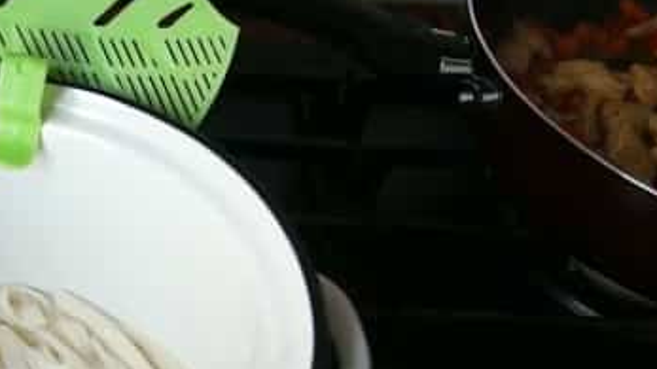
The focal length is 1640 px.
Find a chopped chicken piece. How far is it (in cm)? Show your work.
Location: (585, 80)
Endpoints: (542, 76), (627, 84)
Span in pixels = √((627 − 542)² + (84 − 76)²) = 85 px
True span ≈ 3.8 cm
Distance from the camera = focal length × true span / span in pixels = 1640 × 3.8 / 85 = 73.3 cm
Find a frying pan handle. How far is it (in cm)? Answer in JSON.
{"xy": [347, 27], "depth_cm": 68.4}
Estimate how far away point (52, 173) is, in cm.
64.0
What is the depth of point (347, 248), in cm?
70.6
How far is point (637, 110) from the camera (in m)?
0.704
